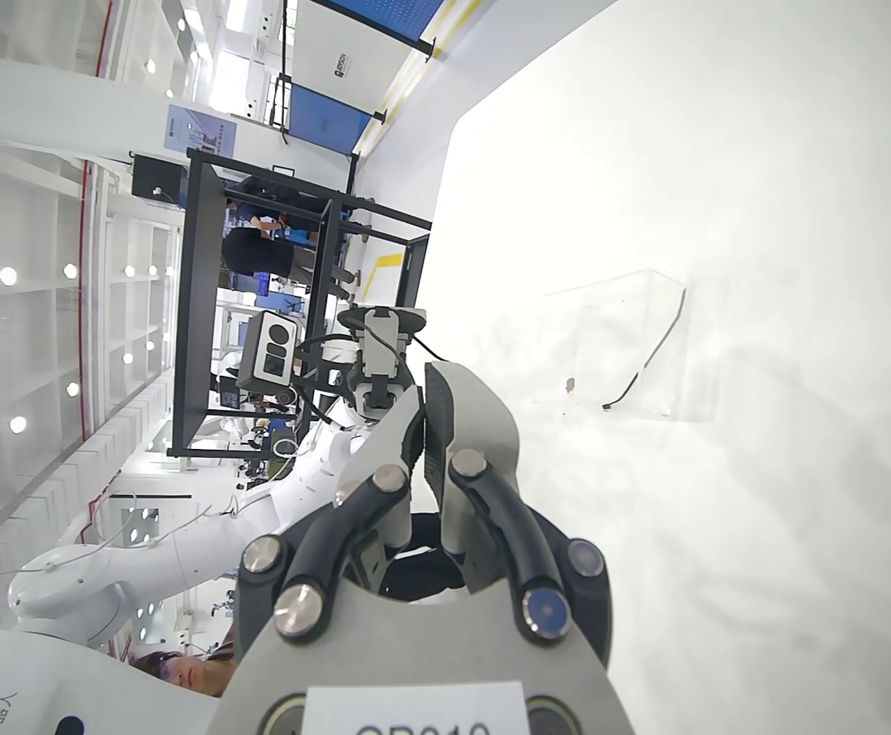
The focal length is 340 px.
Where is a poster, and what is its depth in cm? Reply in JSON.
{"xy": [190, 129], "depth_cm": 315.4}
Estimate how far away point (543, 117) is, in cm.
37.6
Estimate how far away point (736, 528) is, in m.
0.177
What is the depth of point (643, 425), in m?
0.236
